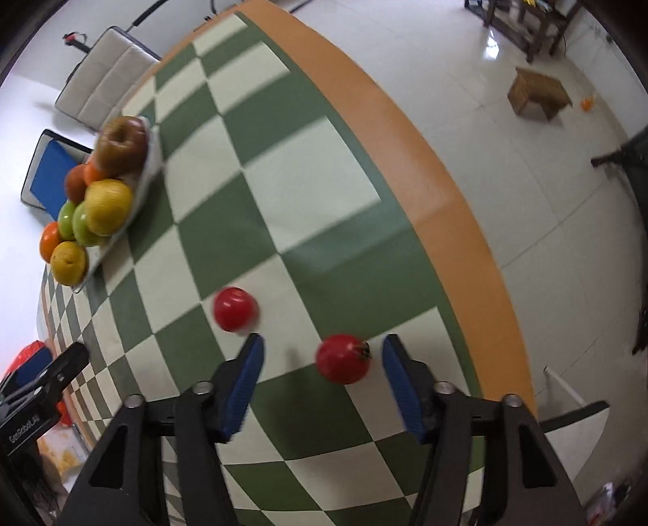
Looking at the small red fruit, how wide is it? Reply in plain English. Looks like 0.033 m.
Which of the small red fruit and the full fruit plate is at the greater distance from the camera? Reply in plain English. The full fruit plate, by depth.
